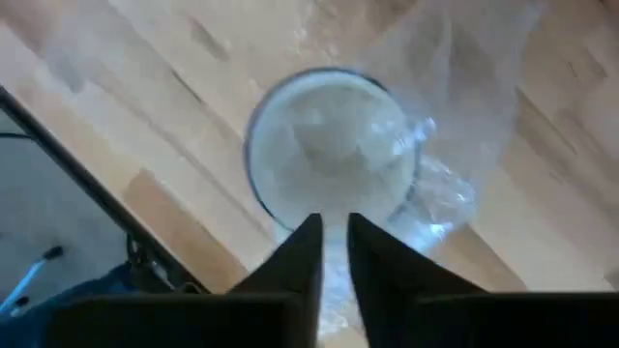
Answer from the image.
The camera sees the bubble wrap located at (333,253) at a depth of 10.5 inches.
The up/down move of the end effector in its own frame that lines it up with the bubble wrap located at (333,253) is 4.0 inches down.
